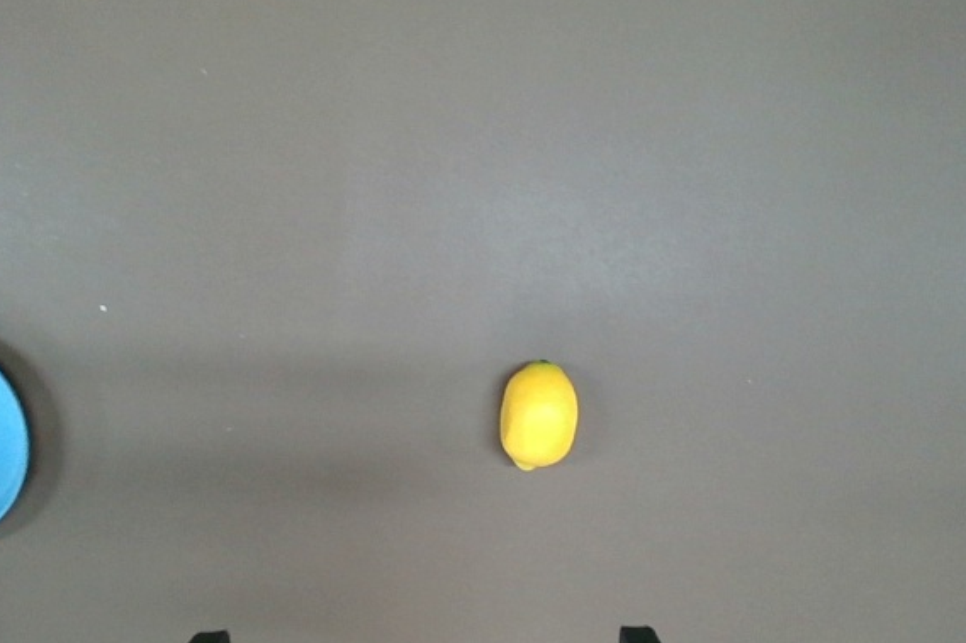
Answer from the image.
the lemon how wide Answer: 60 millimetres
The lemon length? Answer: 86 millimetres
